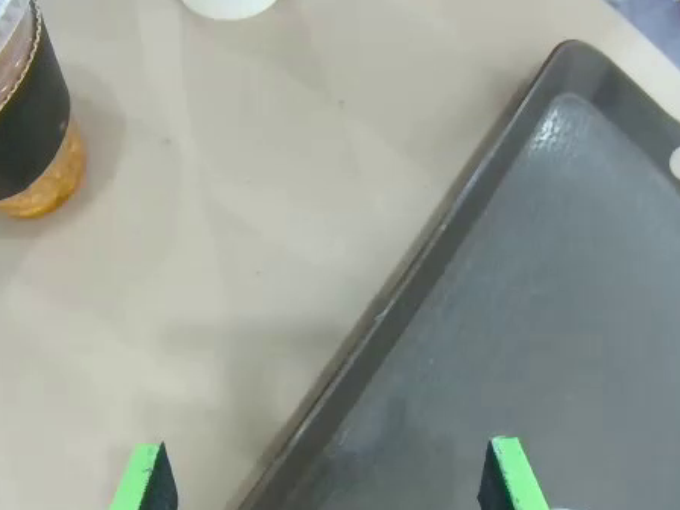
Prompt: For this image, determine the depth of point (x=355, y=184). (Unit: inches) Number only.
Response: 10.5

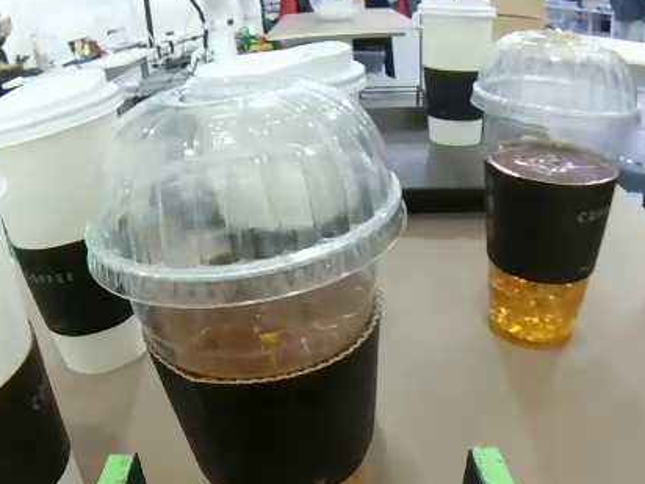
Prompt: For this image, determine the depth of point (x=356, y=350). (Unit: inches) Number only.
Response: 6.1

